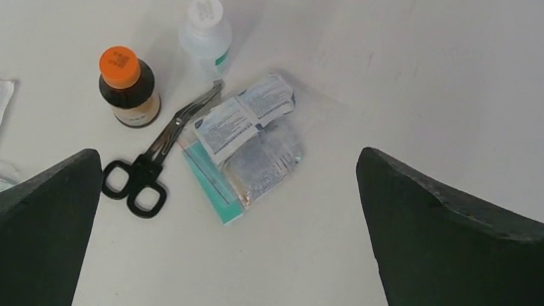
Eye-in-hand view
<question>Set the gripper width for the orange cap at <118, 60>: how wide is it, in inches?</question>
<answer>1.1 in</answer>
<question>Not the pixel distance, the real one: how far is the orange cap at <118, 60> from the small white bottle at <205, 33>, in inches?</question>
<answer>2.8 in</answer>
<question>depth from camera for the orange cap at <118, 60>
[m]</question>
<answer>0.312 m</answer>
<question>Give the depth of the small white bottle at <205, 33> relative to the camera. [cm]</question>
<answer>33.4 cm</answer>
